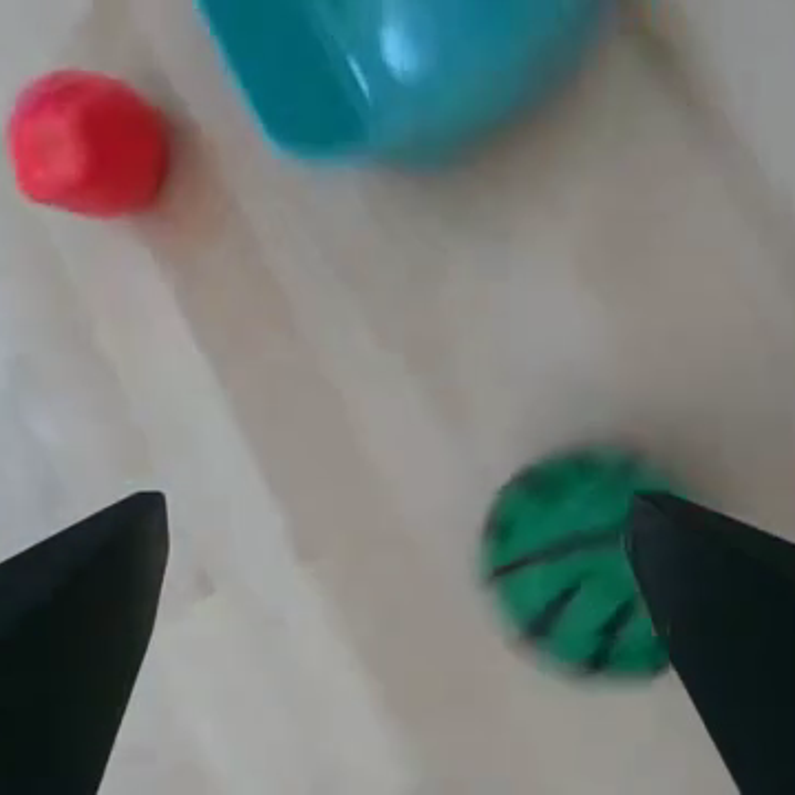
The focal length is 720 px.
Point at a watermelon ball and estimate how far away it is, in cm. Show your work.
Position in the image: (581, 590)
Edge pixels: (573, 673), (579, 450)
Size in the image = √((579 - 573)² + (673 - 450)²) = 223 px
True size ≈ 5.5 cm
Depth = focal length · true size / size in the image = 720 · 5.5 / 223 = 17.8 cm
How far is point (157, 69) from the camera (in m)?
0.30
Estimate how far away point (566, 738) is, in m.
0.23
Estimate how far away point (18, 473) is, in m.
0.35
